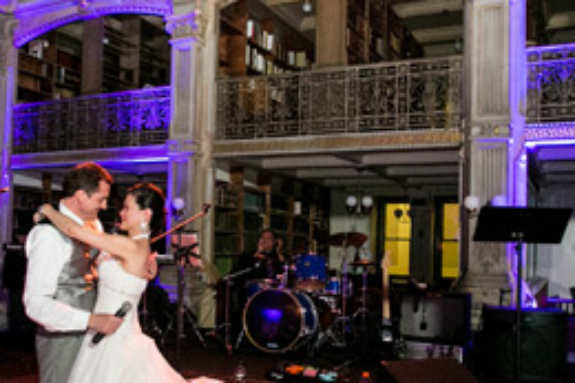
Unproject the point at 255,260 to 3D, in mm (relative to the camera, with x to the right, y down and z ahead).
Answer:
(-497, 992, 8771)

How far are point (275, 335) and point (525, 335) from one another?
2633 millimetres

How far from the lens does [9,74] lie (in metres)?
11.2

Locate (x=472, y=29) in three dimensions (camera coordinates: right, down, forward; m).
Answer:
(2.18, -1.94, 8.17)

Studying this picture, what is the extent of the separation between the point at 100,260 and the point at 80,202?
342 mm

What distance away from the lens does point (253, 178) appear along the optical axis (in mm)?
11440

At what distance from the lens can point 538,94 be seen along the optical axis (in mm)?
8384

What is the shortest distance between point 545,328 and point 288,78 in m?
5.12

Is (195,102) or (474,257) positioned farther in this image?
(195,102)

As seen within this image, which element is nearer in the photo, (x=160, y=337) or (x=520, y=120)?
(x=160, y=337)

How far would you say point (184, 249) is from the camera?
568 cm

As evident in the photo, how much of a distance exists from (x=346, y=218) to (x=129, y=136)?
6.41 meters

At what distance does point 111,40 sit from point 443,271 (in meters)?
8.58

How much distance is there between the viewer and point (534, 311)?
20.1 ft

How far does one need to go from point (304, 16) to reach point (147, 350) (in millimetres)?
11725

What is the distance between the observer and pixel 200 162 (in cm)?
932

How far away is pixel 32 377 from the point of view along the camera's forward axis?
5.03 meters

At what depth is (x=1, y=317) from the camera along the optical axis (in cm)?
1066

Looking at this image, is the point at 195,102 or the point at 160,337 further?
the point at 195,102

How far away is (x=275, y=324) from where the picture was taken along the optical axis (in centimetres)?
723

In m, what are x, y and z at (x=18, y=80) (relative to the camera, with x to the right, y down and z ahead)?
(-5.33, -2.18, 11.76)
